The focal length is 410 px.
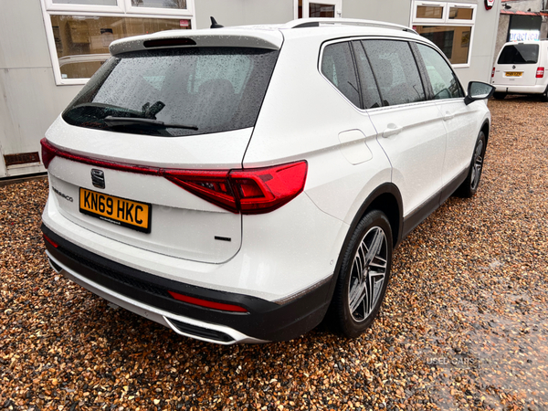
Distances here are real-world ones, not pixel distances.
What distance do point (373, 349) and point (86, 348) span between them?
5.59ft

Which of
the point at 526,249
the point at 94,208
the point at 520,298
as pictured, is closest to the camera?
the point at 94,208

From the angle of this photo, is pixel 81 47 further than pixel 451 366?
Yes

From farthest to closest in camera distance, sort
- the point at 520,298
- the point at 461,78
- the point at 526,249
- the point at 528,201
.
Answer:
the point at 461,78
the point at 528,201
the point at 526,249
the point at 520,298

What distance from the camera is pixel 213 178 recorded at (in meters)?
1.61

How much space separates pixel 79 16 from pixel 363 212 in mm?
5276

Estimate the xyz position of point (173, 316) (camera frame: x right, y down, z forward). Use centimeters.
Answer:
(-44, 49, 180)

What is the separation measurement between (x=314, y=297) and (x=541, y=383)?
4.52 ft

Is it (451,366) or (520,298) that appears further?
(520,298)

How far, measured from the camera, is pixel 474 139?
171 inches

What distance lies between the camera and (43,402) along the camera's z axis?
204 cm

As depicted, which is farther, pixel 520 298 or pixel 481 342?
pixel 520 298

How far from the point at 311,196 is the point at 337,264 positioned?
0.41 metres

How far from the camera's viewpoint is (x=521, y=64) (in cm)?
1357

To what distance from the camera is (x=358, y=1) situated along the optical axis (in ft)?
27.3

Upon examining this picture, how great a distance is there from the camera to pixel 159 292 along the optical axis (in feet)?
5.95

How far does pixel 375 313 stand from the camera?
2590mm

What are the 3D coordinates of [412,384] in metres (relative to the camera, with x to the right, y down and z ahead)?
(0.73, 0.95, 2.15)

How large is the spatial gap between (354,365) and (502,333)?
103 centimetres

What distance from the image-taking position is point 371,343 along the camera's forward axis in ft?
8.05

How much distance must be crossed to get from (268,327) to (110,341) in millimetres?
1258

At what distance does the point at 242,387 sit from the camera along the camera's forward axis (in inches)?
83.7

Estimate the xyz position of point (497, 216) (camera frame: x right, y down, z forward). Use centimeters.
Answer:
(246, 12, 447)
